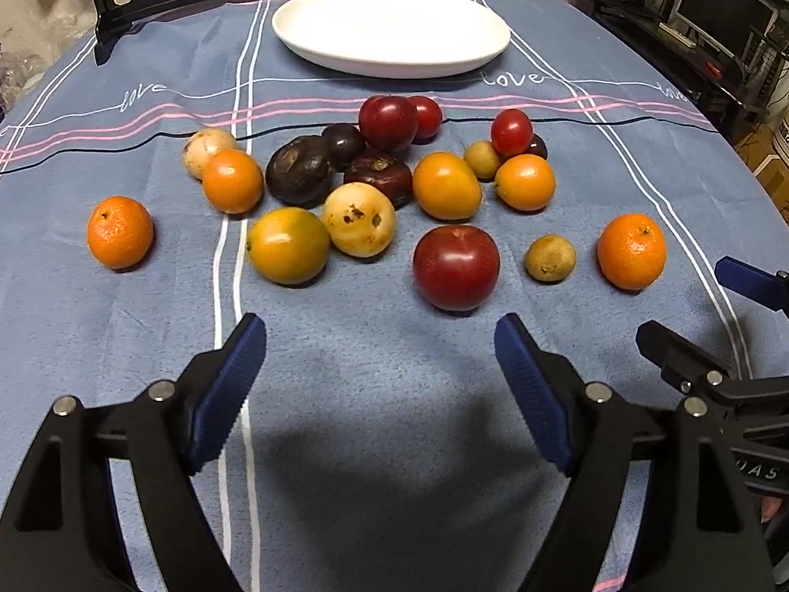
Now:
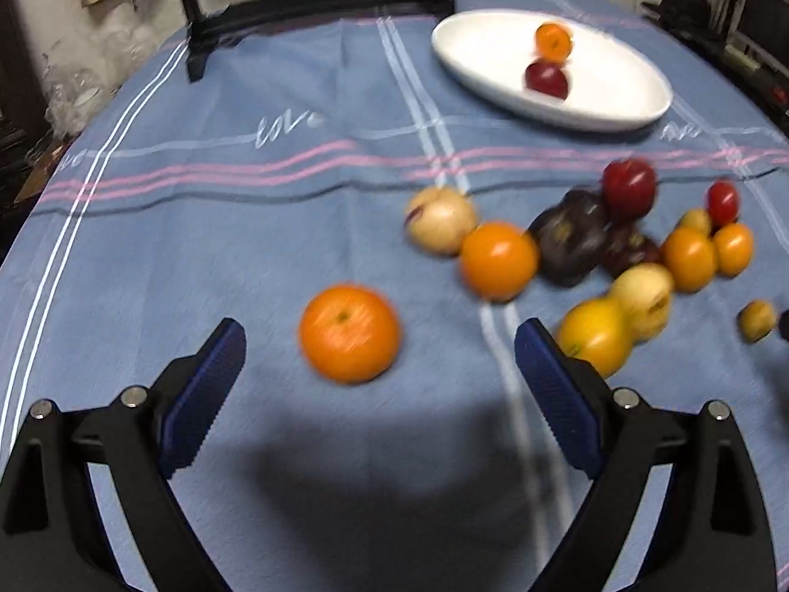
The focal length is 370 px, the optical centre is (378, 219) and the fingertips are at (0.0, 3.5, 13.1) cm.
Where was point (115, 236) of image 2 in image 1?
[17, 185]
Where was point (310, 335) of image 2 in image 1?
[90, 230]
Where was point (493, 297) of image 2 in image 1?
[228, 212]
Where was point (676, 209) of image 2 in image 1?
[467, 143]
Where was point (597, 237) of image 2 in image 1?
[319, 158]
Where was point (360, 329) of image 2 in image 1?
[115, 224]
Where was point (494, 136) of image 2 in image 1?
[295, 90]
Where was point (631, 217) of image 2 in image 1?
[388, 146]
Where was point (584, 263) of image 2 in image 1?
[313, 183]
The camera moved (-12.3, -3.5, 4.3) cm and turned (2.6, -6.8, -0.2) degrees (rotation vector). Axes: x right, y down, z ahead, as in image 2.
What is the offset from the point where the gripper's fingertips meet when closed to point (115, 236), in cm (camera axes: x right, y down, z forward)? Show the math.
In image 1: (17, 185)
Lens distortion: too large to triangulate
Depth by eye ≈ 22.1 cm
Right of the camera ≈ -19.3 cm
Down from the camera ≈ 1.2 cm
From the fingertips = (right, down, depth) - fingertips = (-19.3, 1.2, 22.1) - (0.0, 3.5, 13.1) = (-19.3, -2.3, 9.0) cm
Would closing now pinch that exact spot? no
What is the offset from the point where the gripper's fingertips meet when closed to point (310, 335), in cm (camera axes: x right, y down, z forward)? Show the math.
In image 1: (90, 230)
Lens distortion: too large to triangulate
Depth by eye ≈ 14.6 cm
Right of the camera ≈ -2.8 cm
Down from the camera ≈ 4.8 cm
From the fingertips = (right, down, depth) - fingertips = (-2.8, 4.8, 14.6) - (0.0, 3.5, 13.1) = (-2.8, 1.3, 1.5) cm
Would closing now pinch that exact spot? maybe
